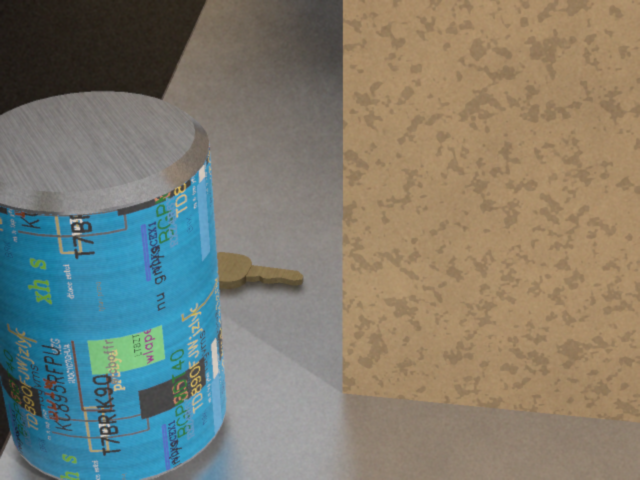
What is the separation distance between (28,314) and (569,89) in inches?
6.79

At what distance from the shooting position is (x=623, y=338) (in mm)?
391

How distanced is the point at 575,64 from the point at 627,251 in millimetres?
66

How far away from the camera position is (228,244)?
509mm

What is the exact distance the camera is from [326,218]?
20.73 inches

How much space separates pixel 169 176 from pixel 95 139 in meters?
0.03

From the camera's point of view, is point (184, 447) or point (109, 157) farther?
point (184, 447)

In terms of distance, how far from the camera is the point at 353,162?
373 millimetres

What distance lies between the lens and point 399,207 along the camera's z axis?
37.8 cm

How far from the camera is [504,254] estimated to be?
0.38 metres

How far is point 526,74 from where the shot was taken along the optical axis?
1.141 ft

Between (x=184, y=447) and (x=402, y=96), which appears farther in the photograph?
(x=184, y=447)

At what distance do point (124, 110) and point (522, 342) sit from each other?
0.15 m

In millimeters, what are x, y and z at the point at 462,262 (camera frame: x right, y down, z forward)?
(47, 7, 386)

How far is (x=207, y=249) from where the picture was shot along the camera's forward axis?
0.36 metres

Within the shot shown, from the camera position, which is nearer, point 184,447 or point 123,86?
point 184,447

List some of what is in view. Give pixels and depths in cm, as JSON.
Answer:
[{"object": "key", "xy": [245, 272], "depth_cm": 48.3}]

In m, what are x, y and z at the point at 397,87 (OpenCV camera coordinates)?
(0.023, -0.046, 0.357)
